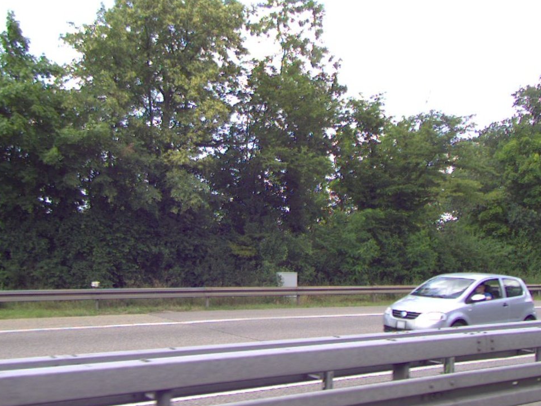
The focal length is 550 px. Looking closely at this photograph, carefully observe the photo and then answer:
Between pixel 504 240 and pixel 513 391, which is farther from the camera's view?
pixel 504 240

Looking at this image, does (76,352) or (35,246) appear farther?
(35,246)

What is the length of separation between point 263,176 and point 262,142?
2530 millimetres

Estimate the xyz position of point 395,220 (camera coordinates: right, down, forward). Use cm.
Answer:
(641, 91, 3002)

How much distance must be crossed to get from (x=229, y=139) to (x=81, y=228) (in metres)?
8.76

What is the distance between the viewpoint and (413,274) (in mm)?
29688

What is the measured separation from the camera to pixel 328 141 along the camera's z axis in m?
30.1

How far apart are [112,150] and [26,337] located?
28.0 ft

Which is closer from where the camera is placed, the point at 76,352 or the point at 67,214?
the point at 76,352

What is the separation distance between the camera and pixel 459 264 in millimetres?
32642

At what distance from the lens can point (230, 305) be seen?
19.5 meters

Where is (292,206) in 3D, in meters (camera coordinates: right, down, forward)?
(0.97, 0.18, 26.67)

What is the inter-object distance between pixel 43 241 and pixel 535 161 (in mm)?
29532

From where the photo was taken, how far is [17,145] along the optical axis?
17.7 metres

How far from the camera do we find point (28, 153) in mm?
17360

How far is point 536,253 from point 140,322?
97.3ft

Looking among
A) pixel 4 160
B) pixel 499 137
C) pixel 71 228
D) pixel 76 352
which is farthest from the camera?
pixel 499 137

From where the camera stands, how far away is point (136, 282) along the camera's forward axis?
20004 mm

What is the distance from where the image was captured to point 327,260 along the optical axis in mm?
26232

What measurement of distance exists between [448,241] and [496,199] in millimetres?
3934

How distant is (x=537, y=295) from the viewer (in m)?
13.7

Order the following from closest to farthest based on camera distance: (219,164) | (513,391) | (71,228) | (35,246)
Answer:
(513,391) → (35,246) → (71,228) → (219,164)

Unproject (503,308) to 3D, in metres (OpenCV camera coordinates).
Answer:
(5.12, 2.27, 12.89)
